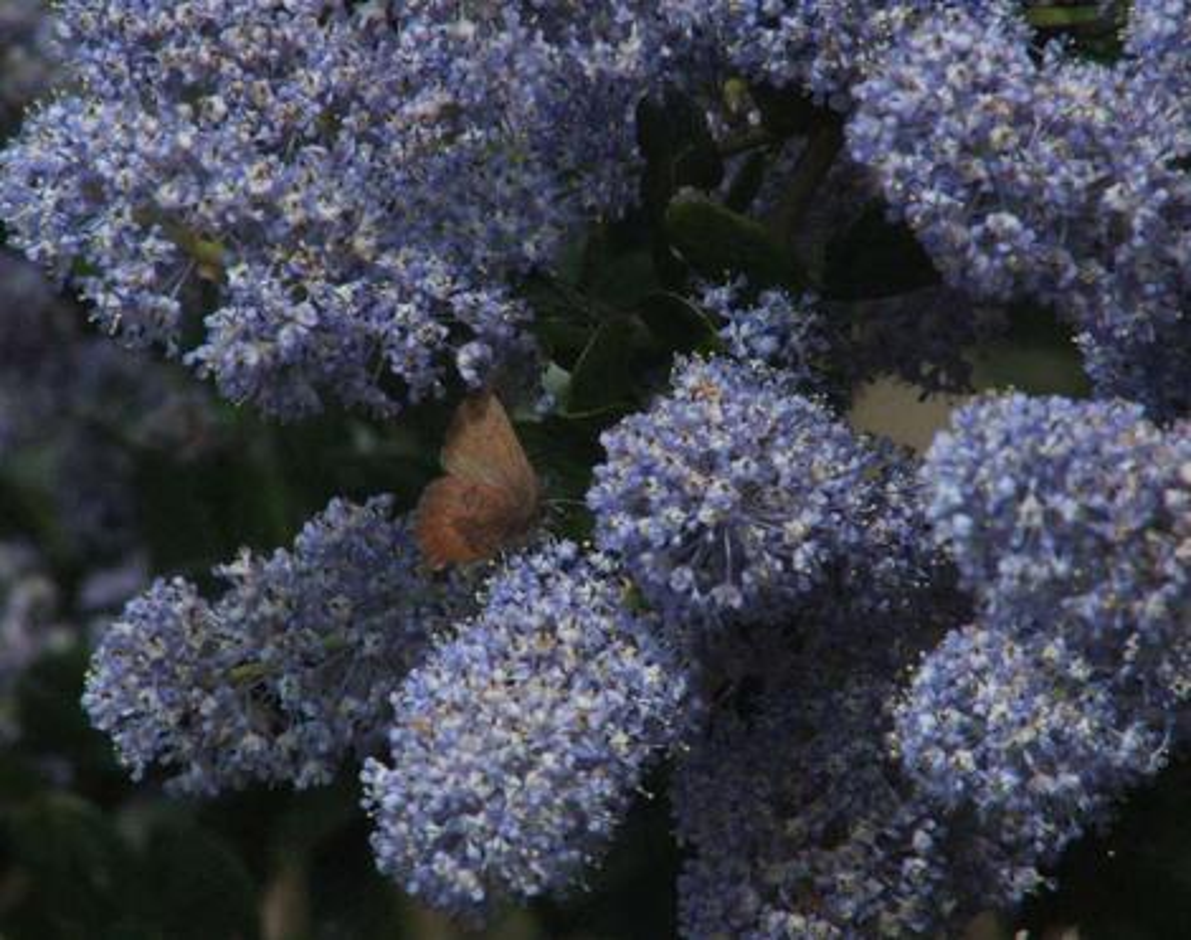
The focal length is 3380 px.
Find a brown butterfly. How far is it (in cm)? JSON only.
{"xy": [477, 490], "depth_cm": 36.7}
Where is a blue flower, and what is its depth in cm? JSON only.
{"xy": [525, 736], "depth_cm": 34.8}
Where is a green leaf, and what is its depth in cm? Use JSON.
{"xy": [728, 244], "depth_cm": 37.4}
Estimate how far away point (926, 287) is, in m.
0.388
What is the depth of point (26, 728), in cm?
44.8
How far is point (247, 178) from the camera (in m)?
0.364
